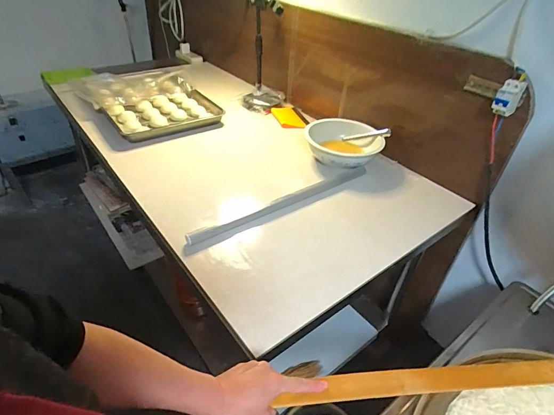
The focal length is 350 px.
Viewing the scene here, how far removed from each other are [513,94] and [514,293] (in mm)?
507

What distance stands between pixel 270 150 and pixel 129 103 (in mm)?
626

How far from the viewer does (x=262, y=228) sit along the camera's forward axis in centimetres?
91.1

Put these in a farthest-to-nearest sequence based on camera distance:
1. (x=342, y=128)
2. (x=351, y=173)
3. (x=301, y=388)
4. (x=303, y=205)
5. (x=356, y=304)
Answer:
(x=356, y=304) > (x=342, y=128) > (x=351, y=173) > (x=303, y=205) > (x=301, y=388)

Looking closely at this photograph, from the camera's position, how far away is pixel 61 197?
8.010 feet

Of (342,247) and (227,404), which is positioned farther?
(342,247)

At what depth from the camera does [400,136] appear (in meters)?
1.28

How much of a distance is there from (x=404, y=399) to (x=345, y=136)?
0.88 m

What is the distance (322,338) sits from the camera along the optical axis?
1304 mm

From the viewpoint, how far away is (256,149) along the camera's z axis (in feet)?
4.72

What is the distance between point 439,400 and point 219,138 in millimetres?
1147

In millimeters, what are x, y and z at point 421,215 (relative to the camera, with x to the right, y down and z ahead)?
(415, 22, 1004)

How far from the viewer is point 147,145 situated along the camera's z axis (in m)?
1.28

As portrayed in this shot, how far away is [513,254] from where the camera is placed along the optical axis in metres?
1.03

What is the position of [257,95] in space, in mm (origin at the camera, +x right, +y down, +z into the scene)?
(-92, -540, 1691)

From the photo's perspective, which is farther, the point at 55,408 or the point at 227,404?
the point at 227,404

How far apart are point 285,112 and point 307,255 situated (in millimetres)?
948

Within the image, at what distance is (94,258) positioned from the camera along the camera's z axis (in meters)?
2.05

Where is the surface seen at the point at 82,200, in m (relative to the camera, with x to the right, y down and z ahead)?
(-1.354, -0.050, 2.434)

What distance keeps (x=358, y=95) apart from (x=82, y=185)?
1715 millimetres

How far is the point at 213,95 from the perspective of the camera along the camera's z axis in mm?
1672

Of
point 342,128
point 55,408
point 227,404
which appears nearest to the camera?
point 55,408

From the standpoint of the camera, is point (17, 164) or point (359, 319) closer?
point (359, 319)
